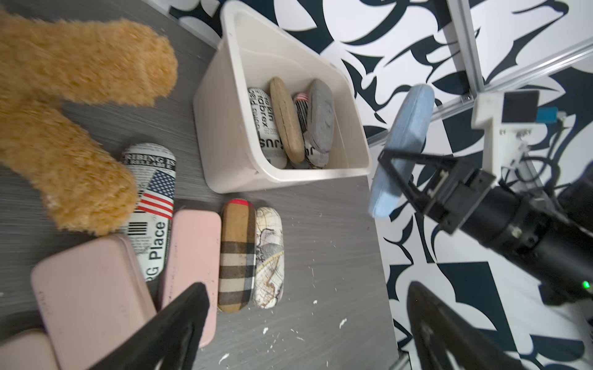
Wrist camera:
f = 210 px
**The gripper needs to line up with the plaid case @ x=237, y=240; what side-to-side move does that take, in inches? Count right as positive.**
-3.9

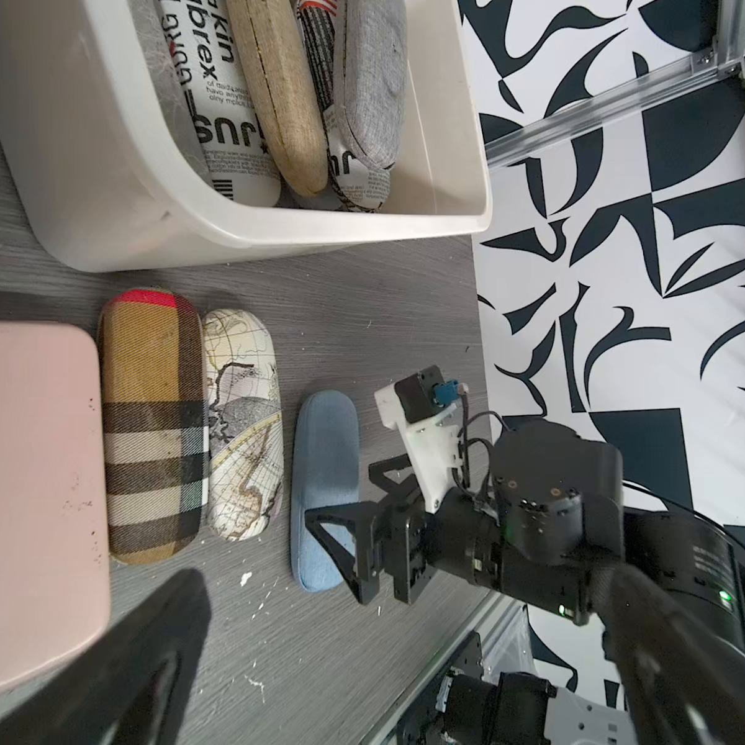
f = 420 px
**The gripper needs to line up with the plaid case @ x=152, y=381; what side-to-side move does that take, in inches? Positive means right.**
-5.7

